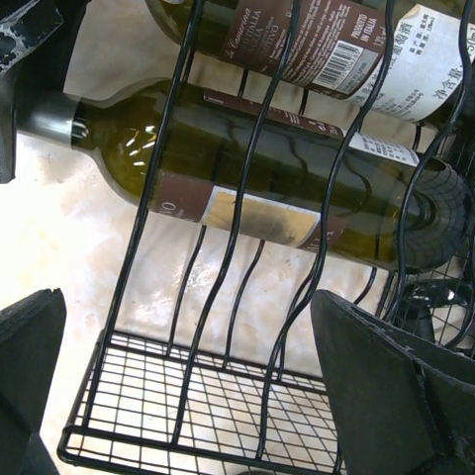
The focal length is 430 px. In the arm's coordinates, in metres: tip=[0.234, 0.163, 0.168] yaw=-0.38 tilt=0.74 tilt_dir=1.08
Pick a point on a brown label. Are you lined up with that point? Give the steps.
Brown label: pixel (338, 39)
Going straight down, the gripper lands at: (166, 239)
Gap right in the picture ≈ 0.084 m
Gap up in the picture ≈ 0.111 m
Picture right, in the arm's axes = (cos(yaw), sin(yaw)) = (cos(-0.38), sin(-0.38)) = (0.929, -0.371)
Picture up, in the arm's axes = (-sin(yaw), cos(yaw)) = (0.371, 0.929)
Move = gap right × picture right + gap up × picture up = 0.084 × (0.929, -0.371) + 0.111 × (0.371, 0.929) = (0.119, 0.072) m
Goal = tip + move = (0.234, 0.163) + (0.119, 0.072) = (0.353, 0.235) m
Distance to move = √(0.119² + 0.072²) = 0.139 m
Lined up (within 0.02 m)? 0.139 ≥ 0.02, so no
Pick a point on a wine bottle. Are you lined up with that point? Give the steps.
Wine bottle: pixel (106, 128)
Going straight down, the gripper lands at: (166, 239)
Gap right in the picture ≈ -0.034 m
Gap up in the picture ≈ 0.068 m
Picture right, in the arm's axes = (cos(yaw), sin(yaw)) = (cos(-0.38), sin(-0.38)) = (0.929, -0.371)
Picture up, in the arm's axes = (-sin(yaw), cos(yaw)) = (0.371, 0.929)
Move = gap right × picture right + gap up × picture up = -0.034 × (0.929, -0.371) + 0.068 × (0.371, 0.929) = (-0.006, 0.076) m
Goal = tip + move = (0.234, 0.163) + (-0.006, 0.076) = (0.228, 0.239) m
Distance to move = √((-0.006)² + 0.076²) = 0.076 m
Lined up (within 0.02 m)? 0.076 ≥ 0.02, so no
